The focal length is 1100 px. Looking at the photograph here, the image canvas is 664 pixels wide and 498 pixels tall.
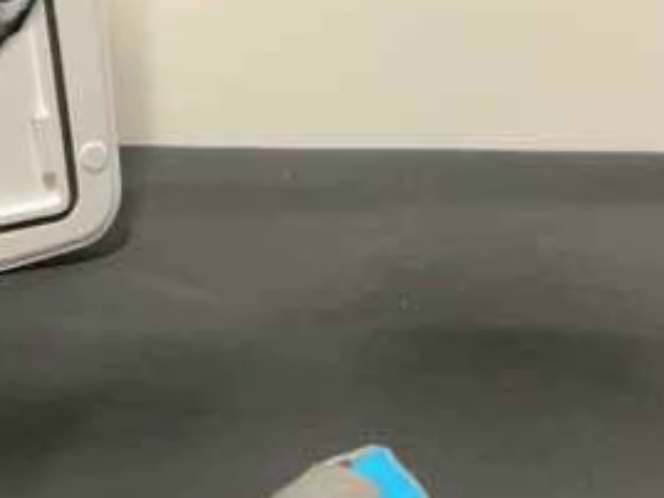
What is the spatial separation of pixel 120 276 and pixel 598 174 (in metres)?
0.32

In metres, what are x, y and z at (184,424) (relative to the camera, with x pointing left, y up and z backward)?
(0.062, -0.074, -0.457)

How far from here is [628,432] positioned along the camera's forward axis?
452 mm

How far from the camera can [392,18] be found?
755 millimetres

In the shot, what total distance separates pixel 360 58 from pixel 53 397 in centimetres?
37.4

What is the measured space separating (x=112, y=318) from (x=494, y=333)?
188 millimetres

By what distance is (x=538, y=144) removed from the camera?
0.77 meters

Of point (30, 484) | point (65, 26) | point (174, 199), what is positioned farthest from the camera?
point (174, 199)

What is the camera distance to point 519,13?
74.6 centimetres

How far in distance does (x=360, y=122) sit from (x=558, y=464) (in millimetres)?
397

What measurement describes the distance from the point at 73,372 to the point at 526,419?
203 mm

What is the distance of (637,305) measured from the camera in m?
0.56

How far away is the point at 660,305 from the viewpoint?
559mm

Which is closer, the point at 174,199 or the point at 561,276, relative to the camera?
the point at 561,276

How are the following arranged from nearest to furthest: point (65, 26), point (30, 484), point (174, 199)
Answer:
point (30, 484) < point (65, 26) < point (174, 199)

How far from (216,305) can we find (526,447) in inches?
7.49

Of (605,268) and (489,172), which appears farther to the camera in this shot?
(489,172)

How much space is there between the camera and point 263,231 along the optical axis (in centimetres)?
65.8

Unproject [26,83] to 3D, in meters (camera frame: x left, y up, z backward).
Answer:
(0.160, 0.087, -0.581)

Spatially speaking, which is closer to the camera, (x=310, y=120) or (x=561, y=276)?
(x=561, y=276)

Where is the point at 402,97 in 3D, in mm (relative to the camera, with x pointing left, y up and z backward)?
(-46, 100, -774)

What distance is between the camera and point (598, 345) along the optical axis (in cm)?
52.1

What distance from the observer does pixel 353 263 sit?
2.015 feet
